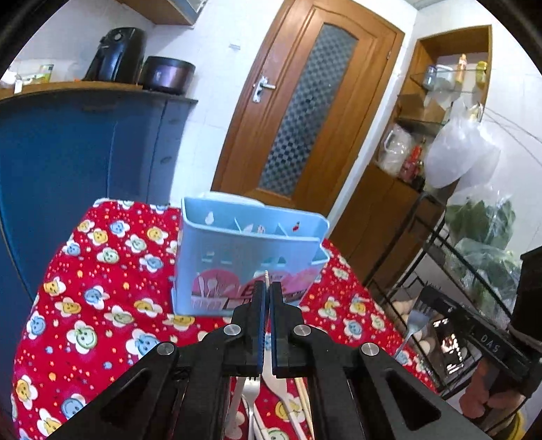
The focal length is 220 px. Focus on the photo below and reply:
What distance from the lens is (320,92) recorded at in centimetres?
118.2

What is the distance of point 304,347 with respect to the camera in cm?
6.9

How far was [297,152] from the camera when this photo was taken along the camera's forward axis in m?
1.365

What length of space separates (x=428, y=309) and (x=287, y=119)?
4.321 ft

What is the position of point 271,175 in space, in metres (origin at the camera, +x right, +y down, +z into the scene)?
(0.002, -0.299, 1.430)

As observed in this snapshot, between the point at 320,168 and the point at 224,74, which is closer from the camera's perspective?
the point at 224,74

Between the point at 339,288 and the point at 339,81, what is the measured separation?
1.318 m

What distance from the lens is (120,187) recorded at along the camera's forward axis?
0.717 m

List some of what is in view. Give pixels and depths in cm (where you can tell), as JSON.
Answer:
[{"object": "red flowered counter", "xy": [99, 306], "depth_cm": 18.7}, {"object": "metal fork", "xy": [415, 323]}]

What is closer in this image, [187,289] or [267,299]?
[267,299]

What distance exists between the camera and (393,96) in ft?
3.708

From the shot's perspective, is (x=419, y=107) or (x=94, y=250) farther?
(x=419, y=107)

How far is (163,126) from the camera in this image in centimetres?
92.6

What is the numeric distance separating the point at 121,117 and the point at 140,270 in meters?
0.601

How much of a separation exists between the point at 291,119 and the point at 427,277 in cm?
114.9

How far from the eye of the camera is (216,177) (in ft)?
4.597

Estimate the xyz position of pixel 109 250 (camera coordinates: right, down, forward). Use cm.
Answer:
(-25.4, 4.4, 26.7)

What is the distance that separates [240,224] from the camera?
26.0cm
